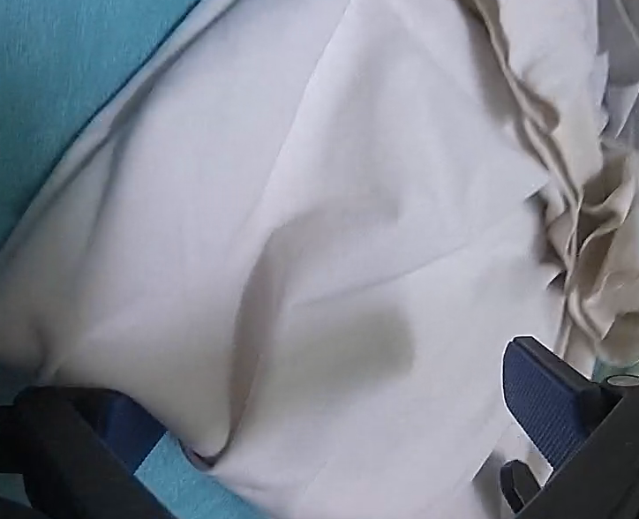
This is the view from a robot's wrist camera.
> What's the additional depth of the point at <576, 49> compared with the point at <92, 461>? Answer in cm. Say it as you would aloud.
fourteen centimetres
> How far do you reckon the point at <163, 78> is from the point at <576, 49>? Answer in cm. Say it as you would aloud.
fifteen centimetres
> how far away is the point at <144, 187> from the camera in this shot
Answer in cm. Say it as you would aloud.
fourteen centimetres
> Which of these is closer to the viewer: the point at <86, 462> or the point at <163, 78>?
the point at <86, 462>
